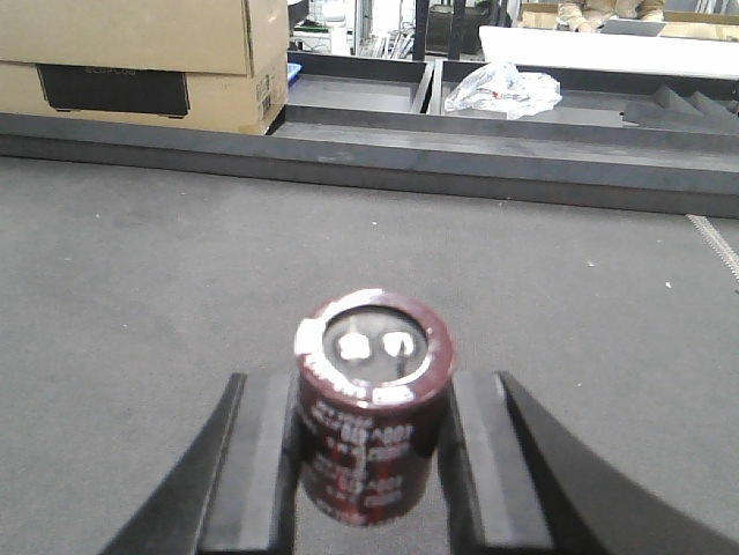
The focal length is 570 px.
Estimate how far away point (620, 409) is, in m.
0.557
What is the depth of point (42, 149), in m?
0.973
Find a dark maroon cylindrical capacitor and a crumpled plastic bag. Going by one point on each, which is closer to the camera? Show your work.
Dark maroon cylindrical capacitor: pixel (372, 405), depth: about 10.0 cm
Crumpled plastic bag: pixel (502, 87), depth: about 153.1 cm
Compare the depths: 10.0 < 153.1
Closer to the camera: dark maroon cylindrical capacitor
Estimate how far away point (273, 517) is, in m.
0.079
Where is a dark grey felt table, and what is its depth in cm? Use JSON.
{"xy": [173, 266], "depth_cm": 73.8}
